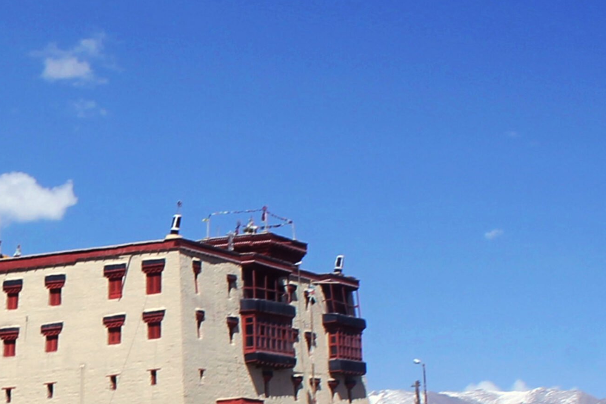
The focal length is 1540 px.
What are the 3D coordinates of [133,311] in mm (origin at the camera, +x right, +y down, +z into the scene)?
(-7955, 5133, 72101)

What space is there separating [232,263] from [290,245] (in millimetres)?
5586

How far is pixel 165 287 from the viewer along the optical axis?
71875 millimetres

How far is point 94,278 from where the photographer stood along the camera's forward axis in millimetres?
73270

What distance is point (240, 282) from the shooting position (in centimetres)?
7525

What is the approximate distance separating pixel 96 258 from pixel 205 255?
5221mm

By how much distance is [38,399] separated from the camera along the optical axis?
7243 centimetres

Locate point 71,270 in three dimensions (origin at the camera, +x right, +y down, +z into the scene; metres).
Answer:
(-11.14, 3.29, 73.76)

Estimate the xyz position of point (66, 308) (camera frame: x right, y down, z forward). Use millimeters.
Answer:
(-11317, 5115, 73244)

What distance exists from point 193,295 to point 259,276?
487 cm

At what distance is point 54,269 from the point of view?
74.1 meters

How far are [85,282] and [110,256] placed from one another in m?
1.74

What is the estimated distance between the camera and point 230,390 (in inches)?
2856

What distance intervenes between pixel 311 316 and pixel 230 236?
594 cm

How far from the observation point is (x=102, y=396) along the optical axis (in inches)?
2814

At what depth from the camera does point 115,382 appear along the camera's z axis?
7154 centimetres

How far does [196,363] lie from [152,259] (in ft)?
17.7

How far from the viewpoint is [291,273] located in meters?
77.9
